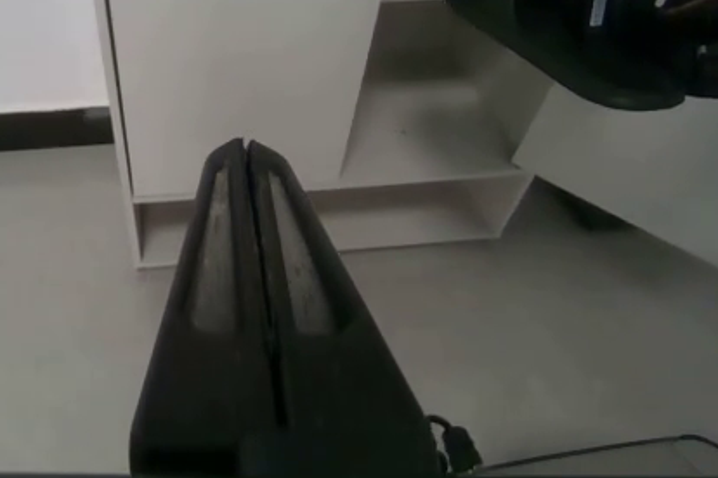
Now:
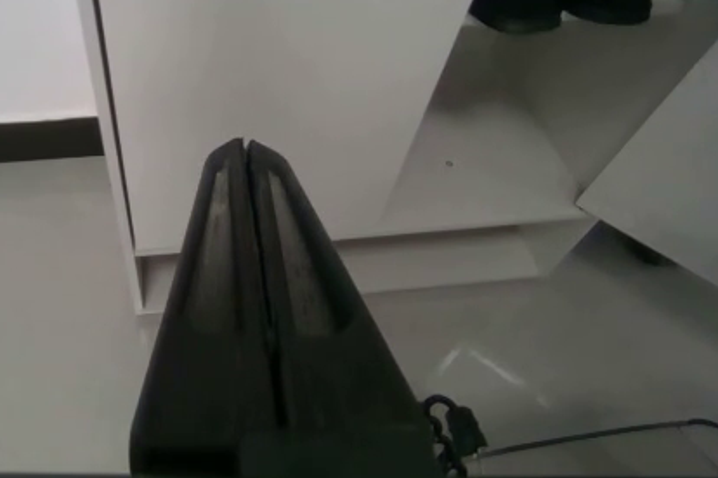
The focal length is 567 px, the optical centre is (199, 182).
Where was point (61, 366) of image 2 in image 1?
[71, 310]
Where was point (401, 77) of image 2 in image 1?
[343, 34]
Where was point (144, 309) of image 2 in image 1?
[143, 261]
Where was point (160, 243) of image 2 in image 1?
[158, 190]
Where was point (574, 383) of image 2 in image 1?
[519, 320]
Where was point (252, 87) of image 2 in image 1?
[227, 41]
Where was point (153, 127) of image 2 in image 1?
[151, 75]
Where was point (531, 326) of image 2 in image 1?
[482, 276]
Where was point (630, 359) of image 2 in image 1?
[568, 301]
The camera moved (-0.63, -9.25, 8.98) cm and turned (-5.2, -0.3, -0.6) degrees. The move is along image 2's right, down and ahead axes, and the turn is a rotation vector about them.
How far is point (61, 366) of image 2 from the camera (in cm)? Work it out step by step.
Same point in image 1: (71, 310)
Lens distortion: small
With the camera's turn undone = (71, 310) rotated by (5.2, 0.3, 0.6) degrees = (75, 255)
Disparity in y = 255 - 366 = -111 px
Pixels from centre = 255 - 182 = 73 px
Depth = (focal length * move down - pixels from centre * move ahead) / disparity = (567 * (-9.25) - 73 * 8.98) / (-111) = (-5244.75 - 655.54) / (-111) = -5900.29 / (-111) = 53.2 cm
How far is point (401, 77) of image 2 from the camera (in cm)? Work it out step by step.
Same point in image 1: (343, 34)
Lens distortion: small
With the camera's turn undone = (343, 34) rotated by (5.2, 0.3, 0.6) degrees = (352, -21)
Disparity in y = -21 - 77 = -98 px
Pixels from centre = -21 - 182 = -203 px
Depth = (focal length * move down - pixels from centre * move ahead) / disparity = (567 * (-9.25) - (-203) * 8.98) / (-98) = (-5244.75 - (-1822.94)) / (-98) = -3421.81 / (-98) = 34.9 cm
